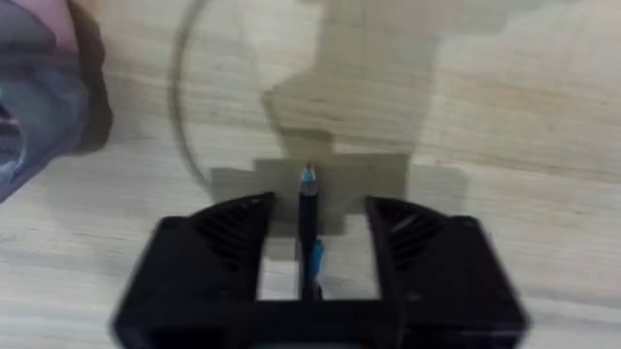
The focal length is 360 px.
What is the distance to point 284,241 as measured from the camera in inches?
8.71

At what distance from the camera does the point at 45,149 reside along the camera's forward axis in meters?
0.149

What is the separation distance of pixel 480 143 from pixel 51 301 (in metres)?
0.293

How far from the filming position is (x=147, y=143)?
7.67 inches

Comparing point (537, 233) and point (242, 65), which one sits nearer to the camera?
point (242, 65)

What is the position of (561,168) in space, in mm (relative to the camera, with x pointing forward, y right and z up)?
(200, 139, 1)

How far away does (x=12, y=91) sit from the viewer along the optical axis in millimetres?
137

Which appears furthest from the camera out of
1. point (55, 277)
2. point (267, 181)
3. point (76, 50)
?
point (55, 277)

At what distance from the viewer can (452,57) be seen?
175mm

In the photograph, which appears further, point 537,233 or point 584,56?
point 537,233

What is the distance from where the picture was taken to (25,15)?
13.5 cm

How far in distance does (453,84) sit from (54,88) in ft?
0.597

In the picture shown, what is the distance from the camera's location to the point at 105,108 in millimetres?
186

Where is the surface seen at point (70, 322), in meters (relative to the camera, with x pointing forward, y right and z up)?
(0.250, -0.173, -0.108)

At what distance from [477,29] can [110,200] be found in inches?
8.66

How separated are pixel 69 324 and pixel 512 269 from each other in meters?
0.306

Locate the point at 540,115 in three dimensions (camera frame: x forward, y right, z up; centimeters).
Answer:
(18.7, 11.9, 2.8)

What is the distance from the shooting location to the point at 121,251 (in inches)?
8.86

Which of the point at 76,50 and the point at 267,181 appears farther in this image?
the point at 267,181

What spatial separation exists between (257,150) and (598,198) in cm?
20.0

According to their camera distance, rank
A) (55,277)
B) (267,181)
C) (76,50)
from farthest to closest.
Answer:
(55,277)
(267,181)
(76,50)

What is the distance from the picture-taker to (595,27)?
16.9cm

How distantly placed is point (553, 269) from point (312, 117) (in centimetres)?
18.6
